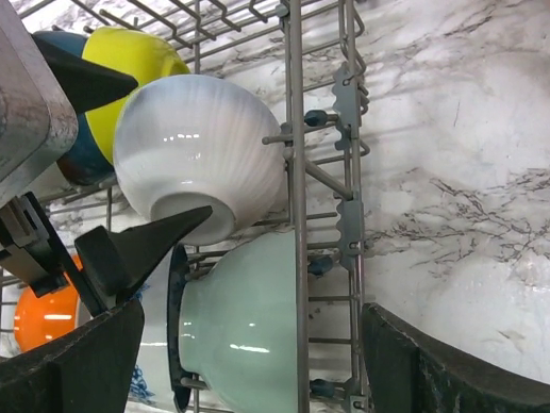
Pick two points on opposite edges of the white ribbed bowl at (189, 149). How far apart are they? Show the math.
True span: about 10.8 cm
Edges: (125, 109), (272, 202)
Span in the image = sqrt((272 - 125)^2 + (202 - 109)^2) = 174 px
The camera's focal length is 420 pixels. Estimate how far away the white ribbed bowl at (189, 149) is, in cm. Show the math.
Distance from the camera = focal length * true span / span in the image = 420 * 10.8 / 174 = 26.1 cm
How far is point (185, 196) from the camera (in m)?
0.244
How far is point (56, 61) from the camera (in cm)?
18.9
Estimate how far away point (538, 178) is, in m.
0.263
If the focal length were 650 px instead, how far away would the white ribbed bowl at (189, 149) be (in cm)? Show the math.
Distance from the camera = focal length * true span / span in the image = 650 * 10.8 / 174 = 40.3 cm
